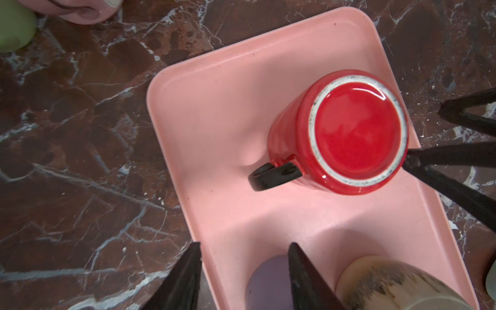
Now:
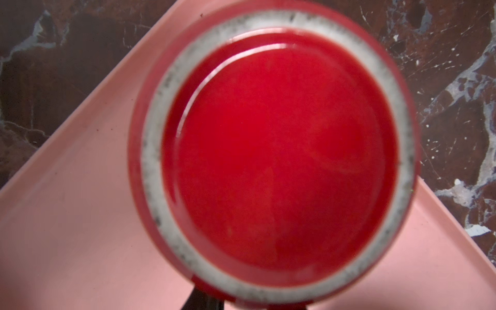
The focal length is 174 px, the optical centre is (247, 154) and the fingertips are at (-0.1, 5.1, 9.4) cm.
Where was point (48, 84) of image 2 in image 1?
[236, 17]
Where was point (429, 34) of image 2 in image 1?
[452, 94]
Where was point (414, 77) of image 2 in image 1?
[437, 113]
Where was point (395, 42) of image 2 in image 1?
[432, 89]
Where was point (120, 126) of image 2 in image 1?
[266, 58]
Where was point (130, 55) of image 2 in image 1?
[288, 26]
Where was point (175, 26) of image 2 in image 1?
[317, 22]
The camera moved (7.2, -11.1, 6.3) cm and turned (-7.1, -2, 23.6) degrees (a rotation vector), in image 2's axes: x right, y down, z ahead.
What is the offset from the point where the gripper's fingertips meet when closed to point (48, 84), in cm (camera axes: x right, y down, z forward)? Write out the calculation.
Match in image 1: (236, 17)
Lens distortion: small
Without the rotation = (236, 17) rotated by (7.1, 2, -23.6) degrees = (177, -3)
Shift in x = 177 − 48 = 129 px
Pixels from centre = 177 − 247 = -70 px
Depth = (focal length × move right − pixels from centre × move ahead) / shift = (174 × 7.2 − (-70) × 6.3) / 129 = (1252.8 − (-441)) / 129 = 1693.8 / 129 = 13.1 cm
Right of the camera ≈ -15.0 cm
Down from the camera ≈ -4.9 cm
From the fingertips = (right, down, depth) − fingertips = (-15.0, -4.9, 13.1) − (-0.1, 5.1, 9.4) = (-14.9, -10.0, 3.7) cm
Would closing now pinch that exact spot? no
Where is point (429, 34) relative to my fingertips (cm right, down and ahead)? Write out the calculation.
Match in image 1: (452, 94)
Lens distortion: small
Without the rotation = (452, 94) rotated by (7.1, 2, -23.6) degrees = (434, -25)
Shift in y = -25 − 34 = -59 px
Pixels from centre = -25 − 154 = -179 px
Depth = (focal length × move down − pixels from centre × move ahead) / shift = (174 × (-11.1) − (-179) × 6.3) / (-59) = (-1931.4 − (-1127.7)) / (-59) = -803.7 / (-59) = 13.6 cm
Right of the camera ≈ 14.3 cm
Down from the camera ≈ -8.8 cm
From the fingertips = (right, down, depth) − fingertips = (14.3, -8.8, 13.6) − (-0.1, 5.1, 9.4) = (14.4, -13.9, 4.2) cm
Would closing now pinch that exact spot? no
